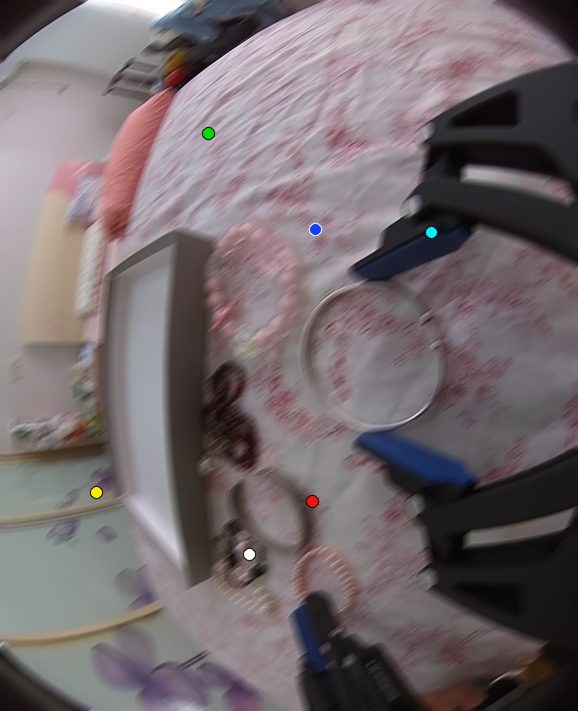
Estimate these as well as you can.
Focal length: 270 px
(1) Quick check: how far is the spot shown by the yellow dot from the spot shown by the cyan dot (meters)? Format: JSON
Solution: {"answer_m": 1.922}
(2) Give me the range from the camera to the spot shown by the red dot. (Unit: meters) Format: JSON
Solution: {"answer_m": 0.142}
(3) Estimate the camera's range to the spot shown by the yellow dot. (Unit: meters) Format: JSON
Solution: {"answer_m": 1.238}
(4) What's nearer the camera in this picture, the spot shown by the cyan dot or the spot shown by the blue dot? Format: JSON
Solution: {"answer": "spot shown by the cyan dot"}
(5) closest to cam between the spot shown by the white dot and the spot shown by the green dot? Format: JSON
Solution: {"answer": "spot shown by the white dot"}
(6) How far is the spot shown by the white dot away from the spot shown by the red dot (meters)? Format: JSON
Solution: {"answer_m": 0.098}
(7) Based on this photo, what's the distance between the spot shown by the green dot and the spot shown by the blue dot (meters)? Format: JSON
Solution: {"answer_m": 0.210}
